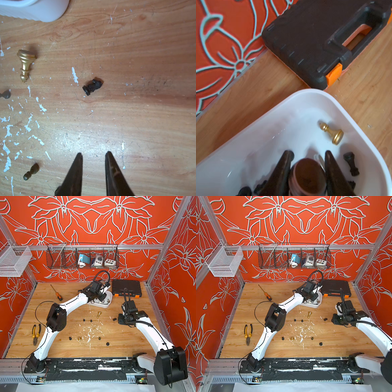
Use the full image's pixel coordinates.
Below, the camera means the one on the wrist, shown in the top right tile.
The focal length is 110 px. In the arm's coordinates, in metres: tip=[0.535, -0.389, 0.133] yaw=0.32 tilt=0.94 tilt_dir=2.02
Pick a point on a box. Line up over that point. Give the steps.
Box: at (301, 106)
Going straight down, the gripper lands at: (307, 155)
Offset right in the image ≈ -0.023 m
Offset up in the image ≈ 0.068 m
Image right, in the arm's axes = (cos(yaw), sin(yaw)) = (cos(0.32), sin(0.32)) = (0.949, 0.315)
Image up, in the arm's axes = (-sin(yaw), cos(yaw)) = (-0.315, 0.949)
Move = offset right × image right + offset up × image up = -0.023 × (0.949, 0.315) + 0.068 × (-0.315, 0.949) = (-0.043, 0.057) m
Goal = tip + move = (0.535, -0.389) + (-0.043, 0.057) = (0.492, -0.332) m
Length of the move = √((-0.043)² + 0.057²) = 0.071 m
Lined up before moving (within 0.02 m)? 0.071 ≥ 0.02, so no
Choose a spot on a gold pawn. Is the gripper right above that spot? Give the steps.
Gold pawn: at (332, 134)
Going straight down, the gripper lands at: (307, 155)
Offset right in the image ≈ 0.025 m
Offset up in the image ≈ 0.027 m
Image right, in the arm's axes = (cos(yaw), sin(yaw)) = (cos(0.32), sin(0.32)) = (0.949, 0.315)
Image up, in the arm's axes = (-sin(yaw), cos(yaw)) = (-0.315, 0.949)
Move = offset right × image right + offset up × image up = 0.025 × (0.949, 0.315) + 0.027 × (-0.315, 0.949) = (0.015, 0.033) m
Goal = tip + move = (0.535, -0.389) + (0.015, 0.033) = (0.550, -0.356) m
Length of the move = √(0.015² + 0.033²) = 0.036 m
Lined up (within 0.02 m)? 0.036 ≥ 0.02, so no
